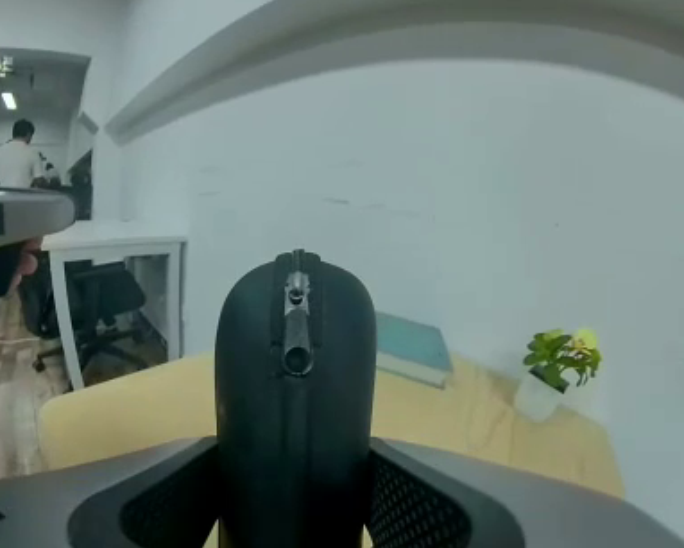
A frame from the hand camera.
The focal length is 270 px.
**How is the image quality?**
Soft and slightly blurry

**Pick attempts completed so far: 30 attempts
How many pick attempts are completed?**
30 attempts

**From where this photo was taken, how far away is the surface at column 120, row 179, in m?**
Its depth is about 1.799 m.

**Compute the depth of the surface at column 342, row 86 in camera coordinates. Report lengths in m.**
Roughly 0.642 m.

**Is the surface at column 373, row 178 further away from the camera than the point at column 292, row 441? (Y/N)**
Y

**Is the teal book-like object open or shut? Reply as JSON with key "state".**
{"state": "shut"}

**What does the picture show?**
A gripper's black and grey parts are in front of a pale yellow table holding a teal book-like object and a small potted plant, with a white wall behind and a person in a room at the left.

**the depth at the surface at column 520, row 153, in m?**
0.462 m from the camera.

